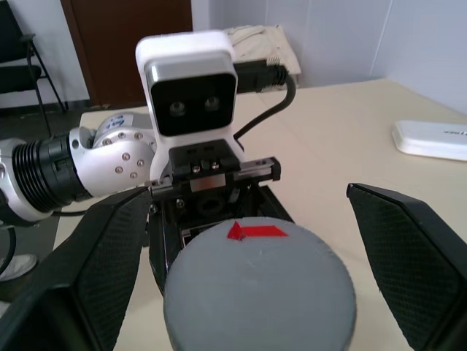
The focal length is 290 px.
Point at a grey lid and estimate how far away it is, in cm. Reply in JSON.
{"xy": [257, 294], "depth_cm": 6.6}
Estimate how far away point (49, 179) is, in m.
0.21
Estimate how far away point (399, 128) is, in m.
0.53
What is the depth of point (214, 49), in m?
0.14
